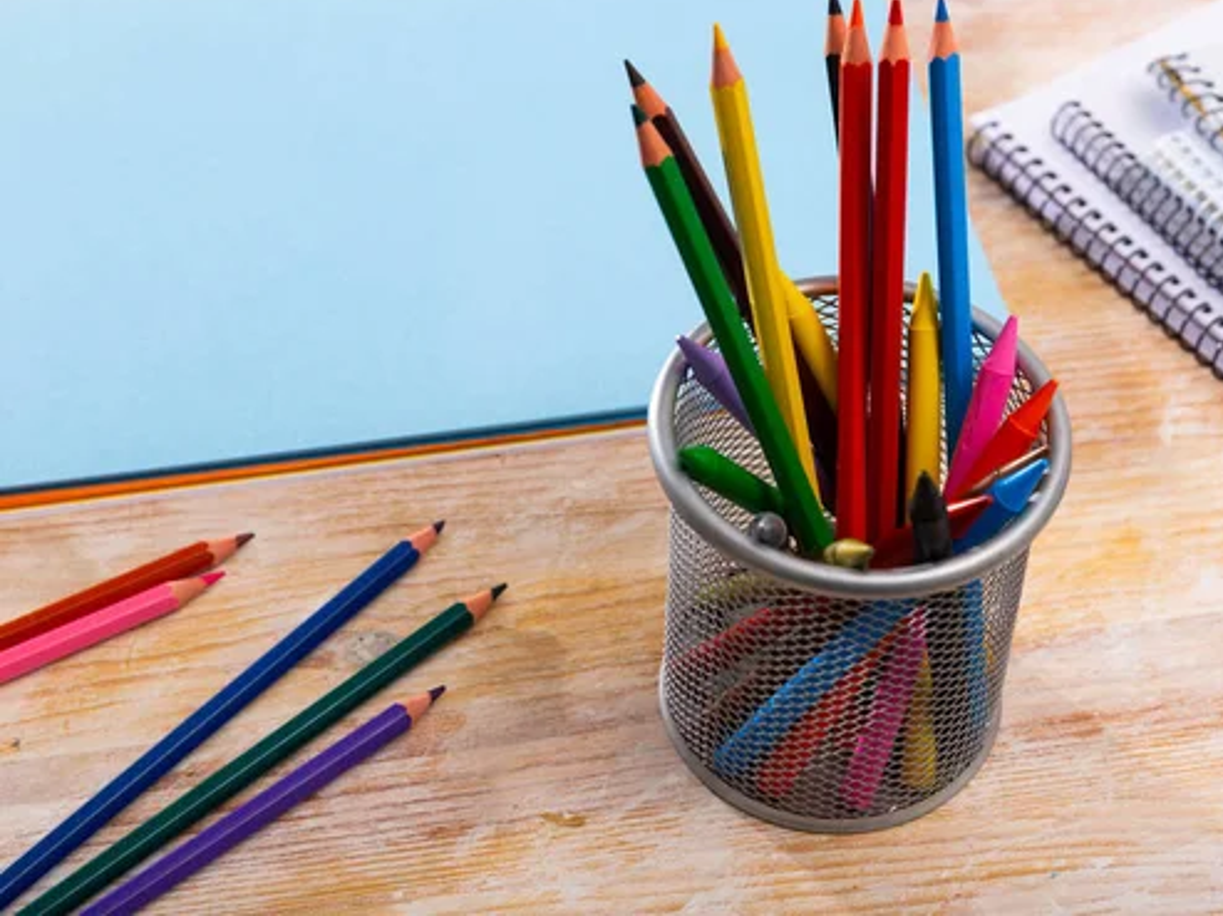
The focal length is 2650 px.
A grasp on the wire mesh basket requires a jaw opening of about 8.3 centimetres.
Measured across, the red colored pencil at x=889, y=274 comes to 0.6 centimetres.
